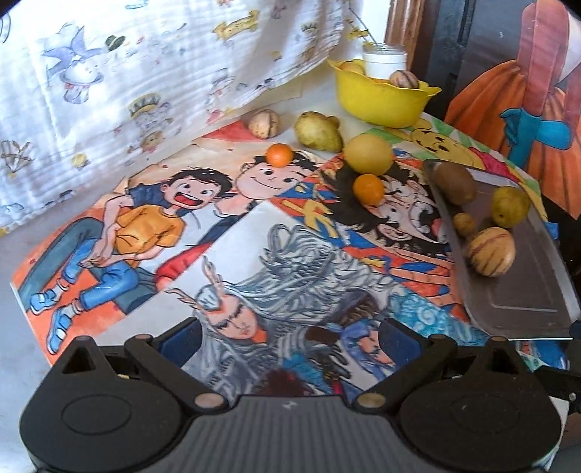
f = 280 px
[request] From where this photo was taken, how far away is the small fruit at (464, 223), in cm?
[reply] 27.3 cm
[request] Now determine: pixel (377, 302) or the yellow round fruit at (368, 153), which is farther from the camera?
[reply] the yellow round fruit at (368, 153)
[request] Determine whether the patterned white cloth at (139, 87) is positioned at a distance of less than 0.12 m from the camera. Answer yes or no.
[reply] no
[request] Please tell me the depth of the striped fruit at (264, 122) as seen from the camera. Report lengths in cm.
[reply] 37.7 cm
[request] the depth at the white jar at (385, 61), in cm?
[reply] 38.8 cm
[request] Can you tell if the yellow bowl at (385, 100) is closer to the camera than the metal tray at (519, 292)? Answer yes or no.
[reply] no
